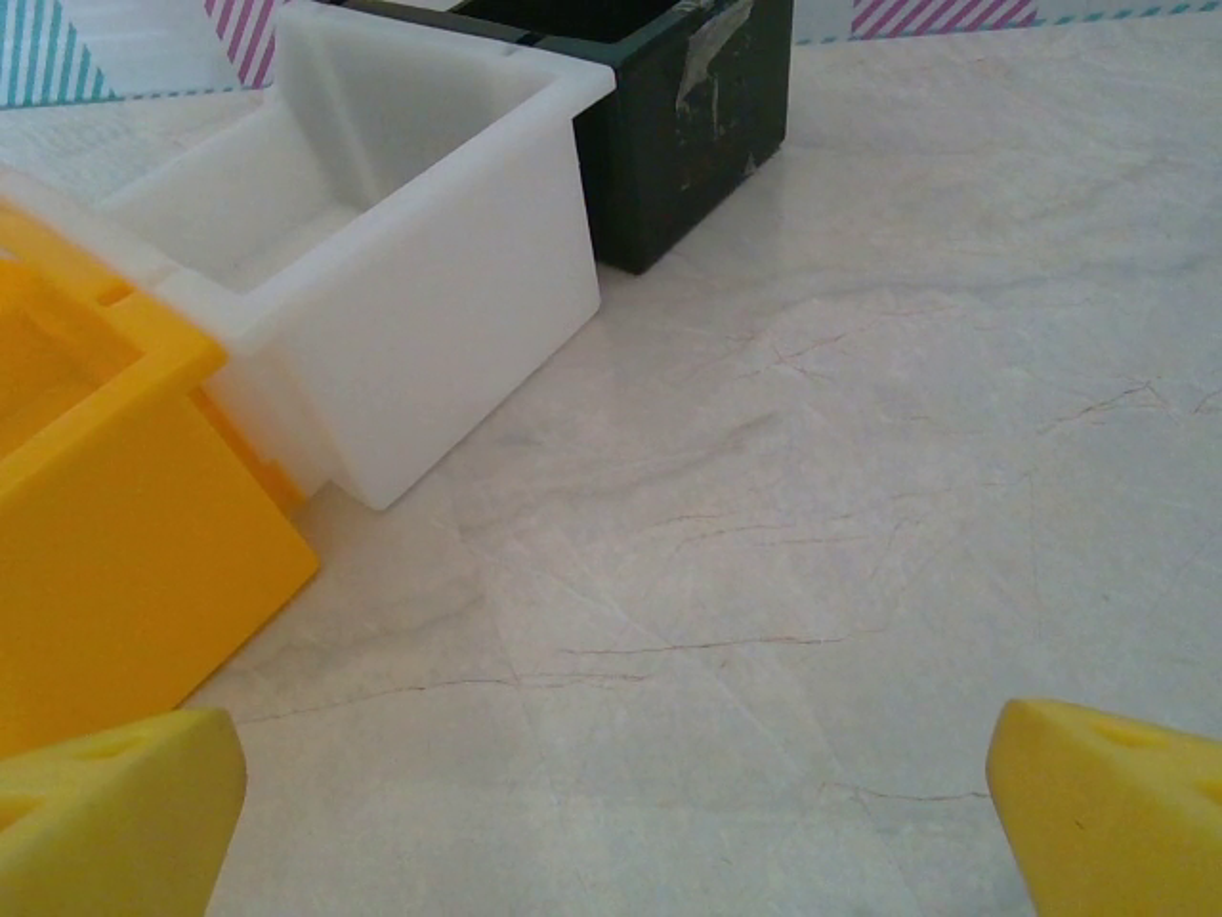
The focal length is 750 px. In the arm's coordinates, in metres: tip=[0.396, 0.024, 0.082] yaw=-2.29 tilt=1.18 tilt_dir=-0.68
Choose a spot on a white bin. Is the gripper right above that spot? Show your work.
White bin: pixel (379, 237)
Where the gripper would land: (653, 878)
Error right in the image ≈ -0.049 m
Error up in the image ≈ 0.107 m
Image right, in the arm's axes = (cos(yaw), sin(yaw)) = (cos(-2.29), sin(-2.29)) = (-0.659, -0.752)
Image up, in the arm's axes = (-sin(yaw), cos(yaw)) = (0.752, -0.659)
Move = error right · image right + error up · image up = -0.049 · (-0.659, -0.752) + 0.107 · (0.752, -0.659) = (0.113, -0.034) m
Target = tip + move = (0.396, 0.024) + (0.113, -0.034) = (0.509, -0.010) m
Distance to move = √(0.113² + (-0.034)²) = 0.118 m
Lined up (within 0.02 m)? 0.118 ≥ 0.02, so no
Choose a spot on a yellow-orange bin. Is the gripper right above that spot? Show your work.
Yellow-orange bin: pixel (149, 554)
Where the gripper would land: (653, 878)
Error right in the image ≈ -0.097 m
Error up in the image ≈ 0.051 m
Image right, in the arm's axes = (cos(yaw), sin(yaw)) = (cos(-2.29), sin(-2.29)) = (-0.659, -0.752)
Image up, in the arm's axes = (-sin(yaw), cos(yaw)) = (0.752, -0.659)
Move = error right · image right + error up · image up = -0.097 · (-0.659, -0.752) + 0.051 · (0.752, -0.659) = (0.102, 0.039) m
Target = tip + move = (0.396, 0.024) + (0.102, 0.039) = (0.498, 0.063) m
Distance to move = √(0.102² + 0.039²) = 0.109 m
Lined up (within 0.02 m)? 0.109 ≥ 0.02, so no
